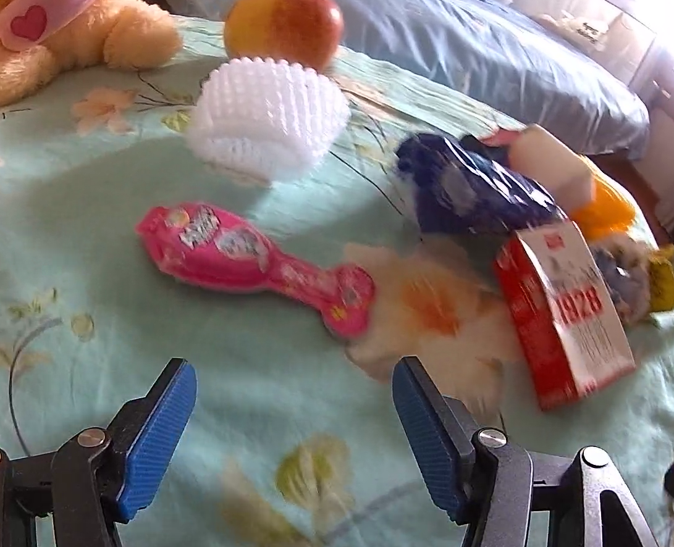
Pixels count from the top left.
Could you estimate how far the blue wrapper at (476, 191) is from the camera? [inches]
6.6 inches
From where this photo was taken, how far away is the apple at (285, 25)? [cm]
22.4 centimetres
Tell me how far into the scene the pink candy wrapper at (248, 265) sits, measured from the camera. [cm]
14.9 centimetres
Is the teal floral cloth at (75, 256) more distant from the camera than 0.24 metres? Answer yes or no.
no
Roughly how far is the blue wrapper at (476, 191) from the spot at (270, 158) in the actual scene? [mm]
99 millimetres
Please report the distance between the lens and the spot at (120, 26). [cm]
21.6 centimetres
